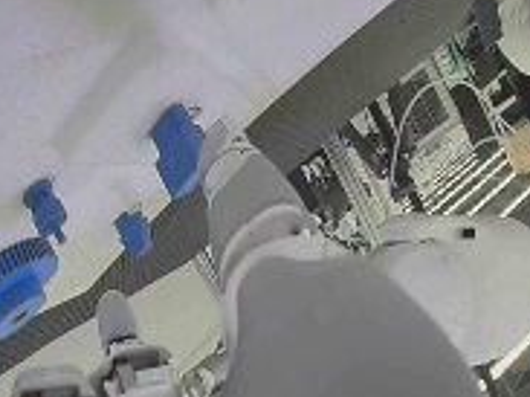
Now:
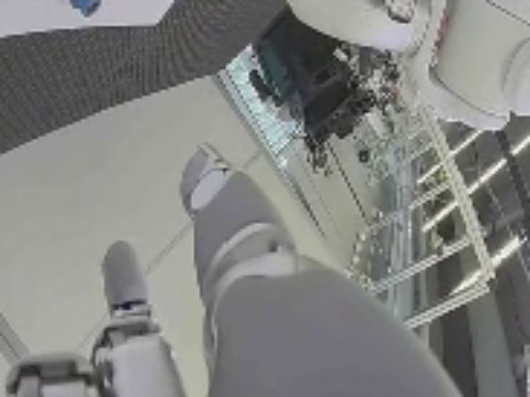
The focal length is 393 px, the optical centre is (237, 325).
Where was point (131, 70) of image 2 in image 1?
[67, 319]
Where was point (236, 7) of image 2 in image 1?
[188, 234]
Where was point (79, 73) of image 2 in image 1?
out of view
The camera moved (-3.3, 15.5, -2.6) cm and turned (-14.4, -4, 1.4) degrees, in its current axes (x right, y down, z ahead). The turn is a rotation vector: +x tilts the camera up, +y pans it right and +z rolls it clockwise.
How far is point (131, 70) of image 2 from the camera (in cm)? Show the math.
In image 1: (67, 319)
Lens distortion: too large to triangulate
Depth by eye ≈ 46.2 cm
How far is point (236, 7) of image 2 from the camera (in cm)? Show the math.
In image 1: (188, 234)
Lens distortion: too large to triangulate
Depth by eye ≈ 51.2 cm
